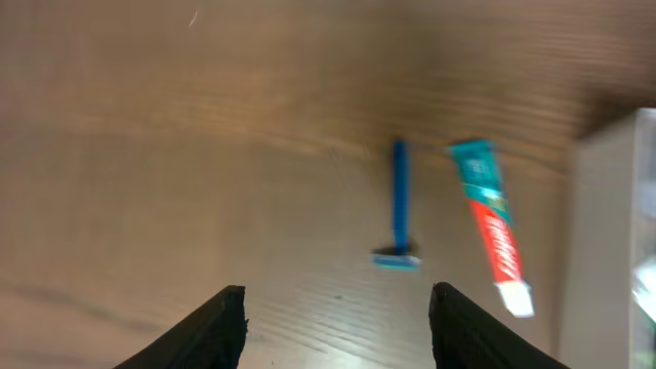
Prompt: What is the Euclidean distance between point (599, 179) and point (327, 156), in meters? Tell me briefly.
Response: Measured point to point, point (599, 179) and point (327, 156) are 0.227 meters apart.

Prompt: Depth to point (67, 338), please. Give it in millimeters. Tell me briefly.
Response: The z-distance from the camera to point (67, 338) is 344 millimeters.

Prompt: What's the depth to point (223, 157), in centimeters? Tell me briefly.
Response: The range from the camera to point (223, 157) is 34.4 centimeters.

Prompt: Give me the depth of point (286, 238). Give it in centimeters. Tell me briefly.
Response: The distance from the camera to point (286, 238) is 32.0 centimeters.

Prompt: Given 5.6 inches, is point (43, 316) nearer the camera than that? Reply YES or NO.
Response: NO

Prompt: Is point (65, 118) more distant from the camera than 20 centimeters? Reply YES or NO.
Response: YES

